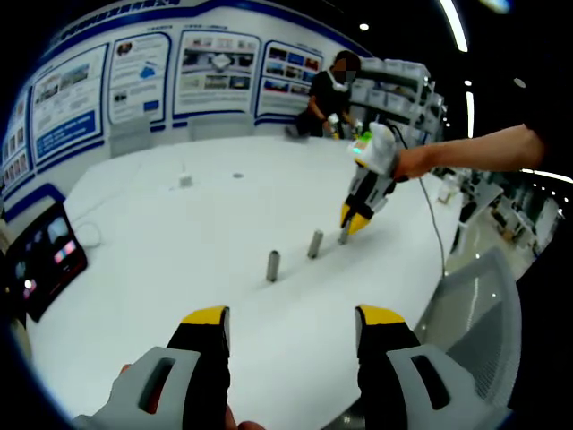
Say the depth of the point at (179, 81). 132.6 centimetres
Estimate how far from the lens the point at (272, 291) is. 26.4 centimetres
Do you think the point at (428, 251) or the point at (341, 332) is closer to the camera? the point at (341, 332)
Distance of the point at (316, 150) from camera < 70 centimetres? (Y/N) N
